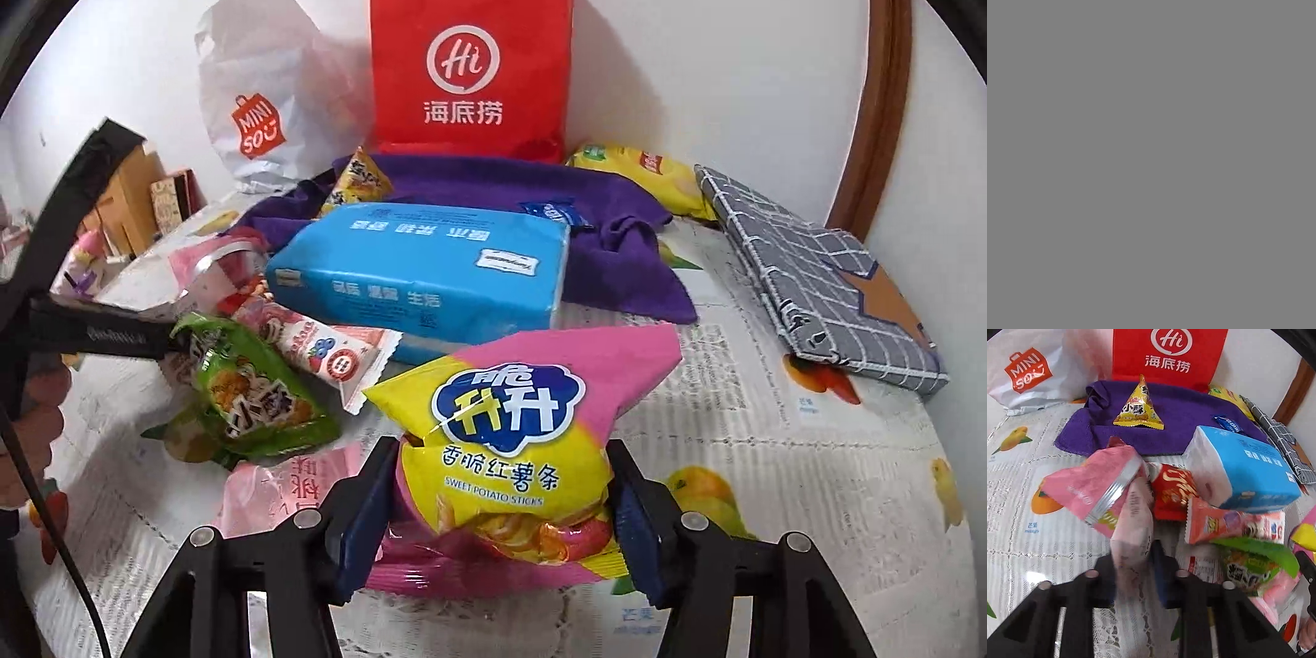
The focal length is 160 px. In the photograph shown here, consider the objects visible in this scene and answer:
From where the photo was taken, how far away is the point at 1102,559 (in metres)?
0.091

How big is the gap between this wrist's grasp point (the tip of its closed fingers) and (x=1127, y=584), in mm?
37

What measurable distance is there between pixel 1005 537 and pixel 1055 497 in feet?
0.281

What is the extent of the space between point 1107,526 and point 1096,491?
0.087ft

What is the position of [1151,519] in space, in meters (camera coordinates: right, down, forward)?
(0.000, 0.018, 0.106)

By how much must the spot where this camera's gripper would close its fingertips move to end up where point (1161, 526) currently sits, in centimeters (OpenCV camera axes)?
(2.2, -1.5, 1.0)

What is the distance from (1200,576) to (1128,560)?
0.056 meters

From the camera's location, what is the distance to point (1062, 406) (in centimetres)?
23.7

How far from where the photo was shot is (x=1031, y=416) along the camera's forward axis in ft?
0.706

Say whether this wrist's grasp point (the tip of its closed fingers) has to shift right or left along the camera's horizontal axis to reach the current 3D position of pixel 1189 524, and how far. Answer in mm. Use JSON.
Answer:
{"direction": "right", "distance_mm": 42}

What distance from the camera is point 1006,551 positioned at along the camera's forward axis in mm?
91

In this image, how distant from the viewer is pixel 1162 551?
102 mm

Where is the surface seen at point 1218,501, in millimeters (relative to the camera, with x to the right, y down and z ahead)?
(57, 6, 123)

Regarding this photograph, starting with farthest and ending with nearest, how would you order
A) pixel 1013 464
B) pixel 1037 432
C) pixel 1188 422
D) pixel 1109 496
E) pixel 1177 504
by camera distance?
1. pixel 1188 422
2. pixel 1037 432
3. pixel 1013 464
4. pixel 1177 504
5. pixel 1109 496

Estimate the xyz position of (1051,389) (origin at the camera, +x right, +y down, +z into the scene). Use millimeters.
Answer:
(-187, -211, 207)

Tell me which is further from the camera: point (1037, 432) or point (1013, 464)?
point (1037, 432)

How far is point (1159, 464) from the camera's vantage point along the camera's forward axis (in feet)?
0.472

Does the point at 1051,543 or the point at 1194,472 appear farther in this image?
the point at 1194,472

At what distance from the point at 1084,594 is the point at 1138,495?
7.1cm

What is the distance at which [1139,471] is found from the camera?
117mm

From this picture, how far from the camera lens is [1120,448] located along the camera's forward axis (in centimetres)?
11.7

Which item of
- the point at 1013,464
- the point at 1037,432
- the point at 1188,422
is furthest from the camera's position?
the point at 1188,422

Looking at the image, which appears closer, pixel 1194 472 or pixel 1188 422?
pixel 1194 472

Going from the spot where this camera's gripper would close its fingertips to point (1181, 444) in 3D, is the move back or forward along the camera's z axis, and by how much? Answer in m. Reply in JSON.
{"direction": "forward", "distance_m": 0.050}

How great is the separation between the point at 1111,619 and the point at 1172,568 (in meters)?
0.064

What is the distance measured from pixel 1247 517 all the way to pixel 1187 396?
303mm

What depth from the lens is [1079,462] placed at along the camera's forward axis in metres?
0.165
